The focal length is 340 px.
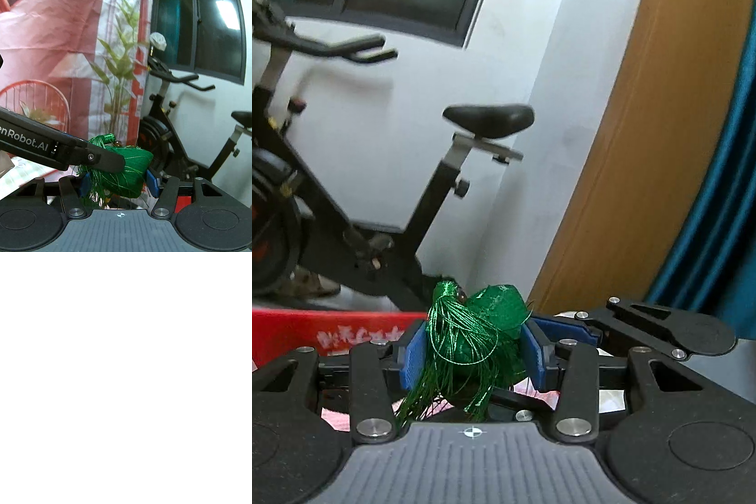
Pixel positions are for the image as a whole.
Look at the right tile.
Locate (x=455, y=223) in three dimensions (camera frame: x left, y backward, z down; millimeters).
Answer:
(190, -1319, -112)

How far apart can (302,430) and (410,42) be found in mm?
1212

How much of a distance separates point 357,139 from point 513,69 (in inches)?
23.92

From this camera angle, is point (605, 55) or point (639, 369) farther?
point (605, 55)

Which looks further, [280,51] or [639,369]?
[280,51]

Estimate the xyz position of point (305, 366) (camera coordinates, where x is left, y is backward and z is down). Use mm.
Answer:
(54, -78, 32)

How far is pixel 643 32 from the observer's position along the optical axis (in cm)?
55.9

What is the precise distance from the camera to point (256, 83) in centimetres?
73.1

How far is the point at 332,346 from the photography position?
0.993 feet

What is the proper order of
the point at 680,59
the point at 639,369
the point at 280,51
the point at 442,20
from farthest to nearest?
the point at 442,20
the point at 280,51
the point at 680,59
the point at 639,369

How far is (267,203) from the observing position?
0.795 metres

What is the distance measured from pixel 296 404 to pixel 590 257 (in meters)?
0.747

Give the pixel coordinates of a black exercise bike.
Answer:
[335,212]

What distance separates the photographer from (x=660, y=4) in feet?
1.670

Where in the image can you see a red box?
(307, 335)

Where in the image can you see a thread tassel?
[480,339]

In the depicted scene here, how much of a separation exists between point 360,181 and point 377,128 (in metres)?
0.206

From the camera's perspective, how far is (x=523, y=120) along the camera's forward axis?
2.722ft

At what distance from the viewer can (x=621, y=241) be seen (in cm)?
76.3

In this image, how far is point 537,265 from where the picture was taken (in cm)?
93.5
